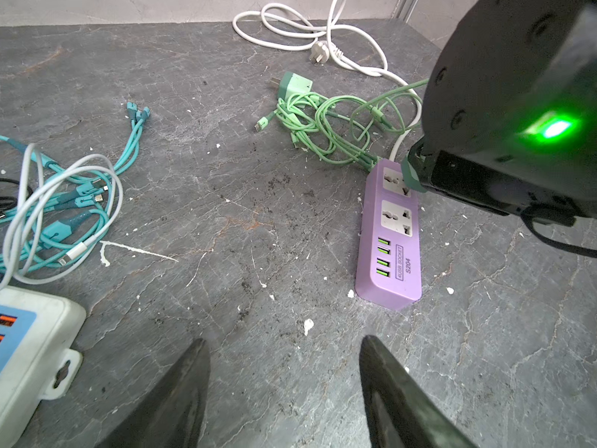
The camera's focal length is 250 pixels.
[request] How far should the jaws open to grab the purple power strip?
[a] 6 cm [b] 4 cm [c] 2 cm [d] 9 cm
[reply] a
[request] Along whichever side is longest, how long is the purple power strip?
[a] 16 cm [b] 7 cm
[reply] a
